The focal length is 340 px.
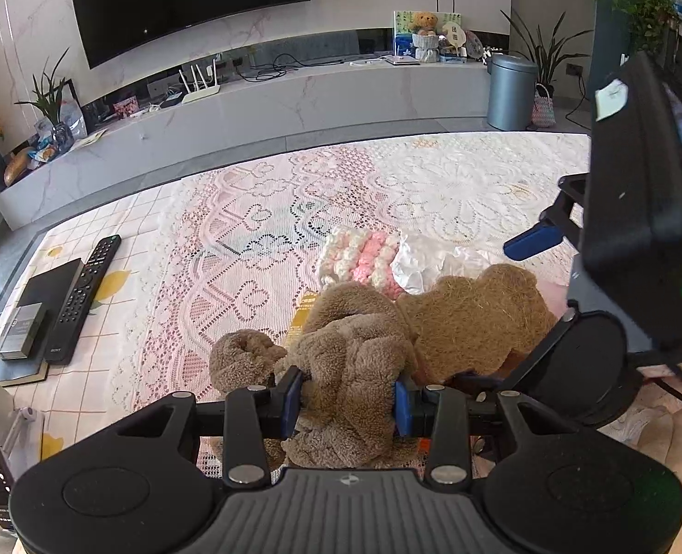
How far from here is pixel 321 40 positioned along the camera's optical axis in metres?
1.51

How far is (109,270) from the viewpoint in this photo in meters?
0.40

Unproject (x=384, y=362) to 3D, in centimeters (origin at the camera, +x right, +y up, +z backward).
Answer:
(1.7, -3.3, -13.3)

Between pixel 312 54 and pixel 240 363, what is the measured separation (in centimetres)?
185.3

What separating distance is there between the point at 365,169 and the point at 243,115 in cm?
126.1

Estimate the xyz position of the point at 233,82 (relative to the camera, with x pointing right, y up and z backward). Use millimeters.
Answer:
(-536, 976, -1477)

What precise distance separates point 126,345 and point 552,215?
0.39m

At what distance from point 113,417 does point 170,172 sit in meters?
1.56

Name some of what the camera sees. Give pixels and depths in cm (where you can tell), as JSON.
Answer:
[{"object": "lace tablecloth", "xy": [439, 186]}, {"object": "small box", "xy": [22, 330]}, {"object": "dark book", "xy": [47, 287]}, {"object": "black remote", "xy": [84, 292], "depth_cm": 35.8}, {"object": "bunched brown fleece cloth", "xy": [352, 347], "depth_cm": 14.3}]

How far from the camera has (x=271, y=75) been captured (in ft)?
4.81

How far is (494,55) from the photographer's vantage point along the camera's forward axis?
1350 mm

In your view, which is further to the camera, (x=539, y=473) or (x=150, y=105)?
(x=150, y=105)

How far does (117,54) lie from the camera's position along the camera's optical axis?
1.19 meters

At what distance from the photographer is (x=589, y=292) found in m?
0.12

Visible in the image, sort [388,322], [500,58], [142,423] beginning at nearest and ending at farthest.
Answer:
[142,423]
[388,322]
[500,58]

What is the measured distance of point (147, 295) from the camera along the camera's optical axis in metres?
0.36

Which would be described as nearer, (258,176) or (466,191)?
(466,191)

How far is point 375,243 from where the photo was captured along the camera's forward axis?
325mm
